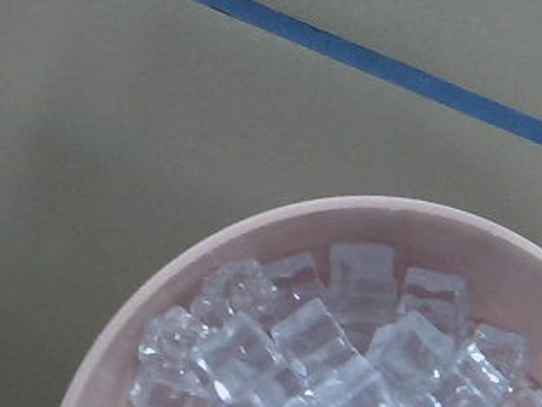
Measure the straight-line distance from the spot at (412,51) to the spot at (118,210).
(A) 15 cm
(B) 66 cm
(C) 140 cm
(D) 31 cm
A
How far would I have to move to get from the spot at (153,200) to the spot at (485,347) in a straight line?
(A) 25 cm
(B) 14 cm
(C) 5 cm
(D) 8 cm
B
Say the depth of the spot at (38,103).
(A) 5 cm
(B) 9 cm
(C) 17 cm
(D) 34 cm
D
